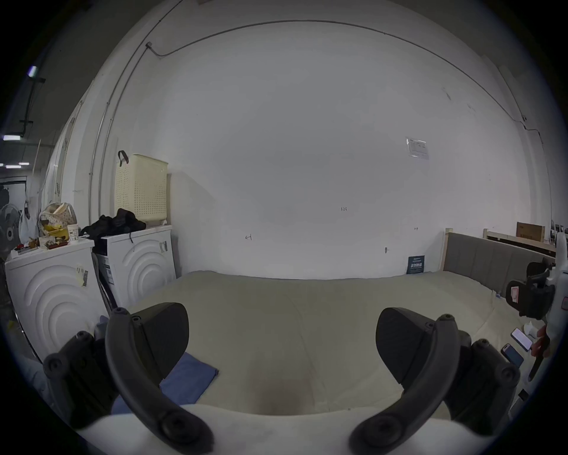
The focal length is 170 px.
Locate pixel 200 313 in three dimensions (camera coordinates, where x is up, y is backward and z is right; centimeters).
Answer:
(-37.8, -62.1, -36.9)

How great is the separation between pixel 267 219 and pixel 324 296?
61.6 cm

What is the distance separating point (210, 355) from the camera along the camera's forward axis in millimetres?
398

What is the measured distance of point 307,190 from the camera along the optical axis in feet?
3.58

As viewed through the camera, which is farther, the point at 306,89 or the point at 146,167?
the point at 306,89

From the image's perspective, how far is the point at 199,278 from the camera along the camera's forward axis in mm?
1024

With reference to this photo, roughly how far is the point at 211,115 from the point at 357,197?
1.32 m

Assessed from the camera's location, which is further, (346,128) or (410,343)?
(346,128)

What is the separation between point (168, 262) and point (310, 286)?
1.03 meters

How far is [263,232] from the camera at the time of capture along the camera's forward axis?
114.9 centimetres

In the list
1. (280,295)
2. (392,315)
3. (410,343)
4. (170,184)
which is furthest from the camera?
(170,184)

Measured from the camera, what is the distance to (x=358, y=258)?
1.10 m

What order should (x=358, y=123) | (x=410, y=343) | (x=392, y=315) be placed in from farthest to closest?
(x=358, y=123) > (x=392, y=315) > (x=410, y=343)

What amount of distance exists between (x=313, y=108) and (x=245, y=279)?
131.2 cm

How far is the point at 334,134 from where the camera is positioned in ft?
3.38

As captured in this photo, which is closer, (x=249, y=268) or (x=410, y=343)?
(x=410, y=343)

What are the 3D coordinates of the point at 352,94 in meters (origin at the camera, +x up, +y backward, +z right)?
(1.048, -0.972, 0.533)

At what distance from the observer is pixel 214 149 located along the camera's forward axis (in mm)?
1132

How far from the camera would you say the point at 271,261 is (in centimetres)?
116.2

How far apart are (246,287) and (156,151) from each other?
150.1cm

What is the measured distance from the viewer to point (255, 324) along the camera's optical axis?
0.59 meters

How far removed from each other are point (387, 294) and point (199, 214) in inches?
54.22

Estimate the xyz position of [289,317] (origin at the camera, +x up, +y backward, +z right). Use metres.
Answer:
(-0.379, -0.648, 0.021)
